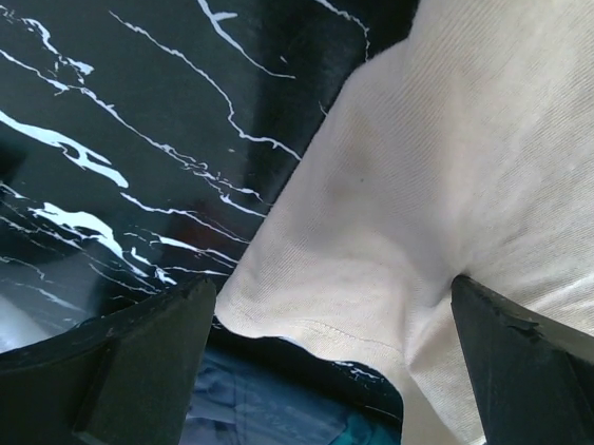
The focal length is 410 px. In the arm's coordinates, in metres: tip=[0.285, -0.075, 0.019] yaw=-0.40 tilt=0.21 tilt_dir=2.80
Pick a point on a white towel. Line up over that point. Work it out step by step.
White towel: pixel (498, 150)
Going straight down, the gripper lands at: (336, 272)
Offset right in the picture: about 0.039 m
Offset up in the picture: about 0.063 m
Picture right, in the arm's axes = (cos(yaw), sin(yaw)) = (cos(-0.40), sin(-0.40)) = (0.921, -0.389)
Picture up, in the arm's axes = (-sin(yaw), cos(yaw)) = (0.389, 0.921)
Move = offset right * picture right + offset up * picture up = 0.039 * (0.921, -0.389) + 0.063 * (0.389, 0.921) = (0.060, 0.043) m
Target = tip + move = (0.285, -0.075) + (0.060, 0.043) = (0.345, -0.032) m
Length of the move = sqrt(0.060^2 + 0.043^2) = 0.074 m
Lined up before the move (within 0.02 m)? 0.074 >= 0.02, so no
